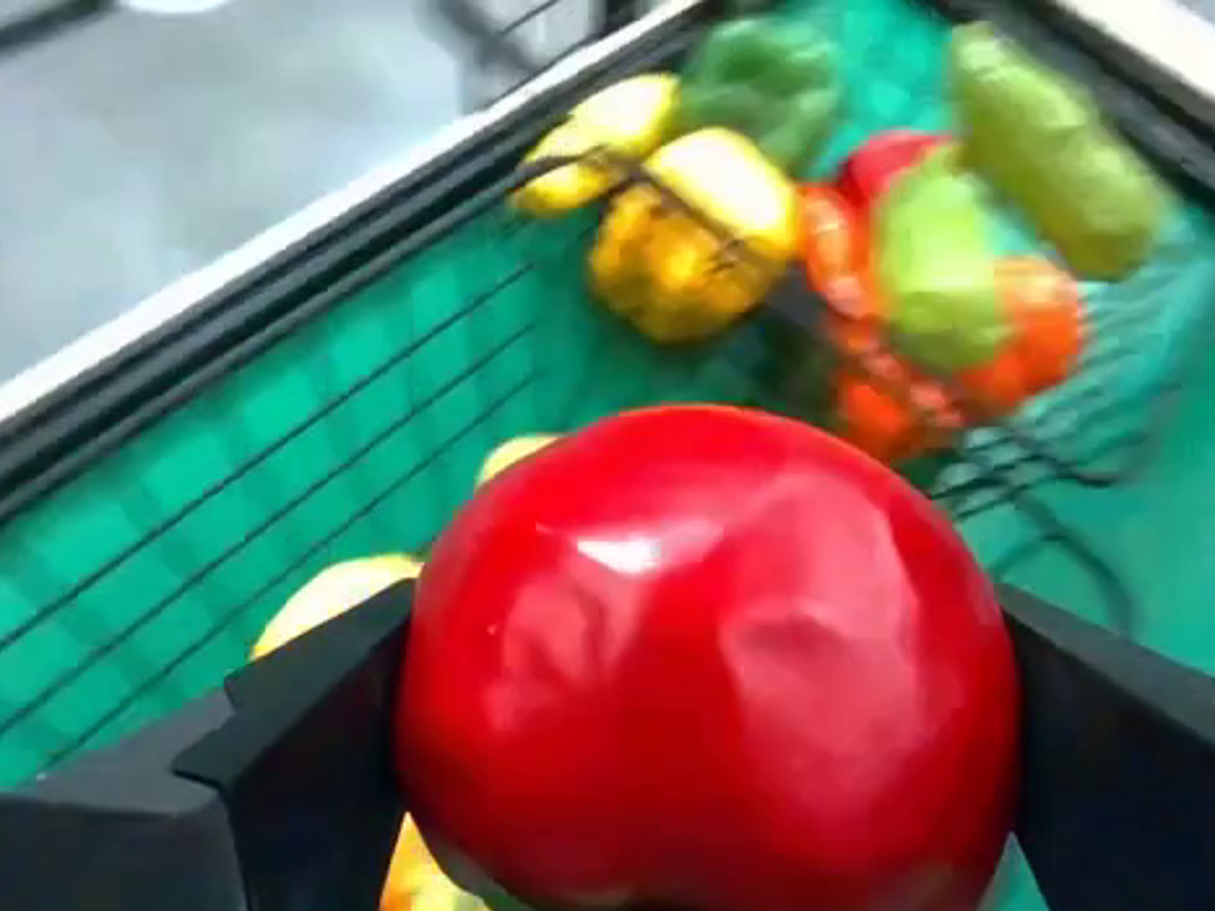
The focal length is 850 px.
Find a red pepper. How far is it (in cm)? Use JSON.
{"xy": [708, 740], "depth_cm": 7.3}
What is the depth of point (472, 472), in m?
0.339
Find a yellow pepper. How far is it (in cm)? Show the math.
Location: (680, 285)
Edges: (627, 319), (764, 159)
Size in the image = sqrt((764 - 627)**2 + (319 - 159)**2) = 211 px
True size ~ 8.6 cm
Depth = focal length * true size / size in the image = 850 * 8.6 / 211 = 34.6 cm
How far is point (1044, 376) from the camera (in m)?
0.329
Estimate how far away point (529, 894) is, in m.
0.078
